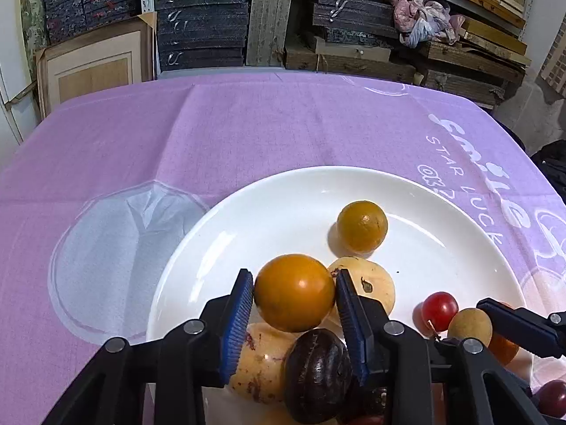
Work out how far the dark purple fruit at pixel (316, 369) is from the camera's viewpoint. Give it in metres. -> I'd say 0.095 metres.
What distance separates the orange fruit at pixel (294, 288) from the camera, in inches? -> Roughly 3.9 inches.
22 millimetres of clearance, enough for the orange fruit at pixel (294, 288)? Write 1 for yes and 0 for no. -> 0
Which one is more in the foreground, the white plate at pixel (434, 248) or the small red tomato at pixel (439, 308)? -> The small red tomato is closer.
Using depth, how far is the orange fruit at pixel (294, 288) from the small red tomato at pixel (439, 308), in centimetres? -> Estimated: 10.8 centimetres.
